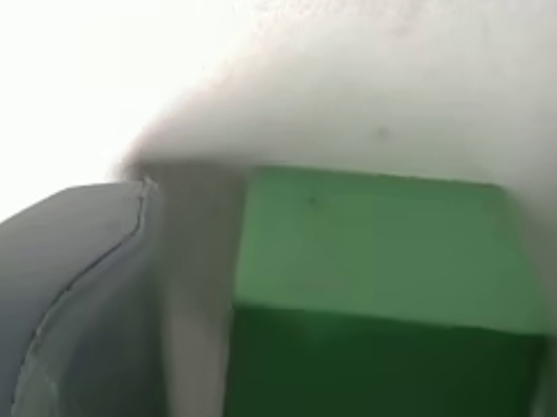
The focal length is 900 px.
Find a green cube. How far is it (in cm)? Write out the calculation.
Location: (374, 344)
Edge pixels: (229, 345), (547, 373)
Apparent size = sqrt((547 - 229)^2 + (373 - 345)^2) = 319 px
Real size: about 4.0 cm
Distance = focal length * real size / apparent size = 900 * 4.0 / 319 = 11.3 cm
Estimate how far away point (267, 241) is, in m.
0.126
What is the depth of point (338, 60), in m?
0.134
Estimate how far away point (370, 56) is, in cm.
13.3
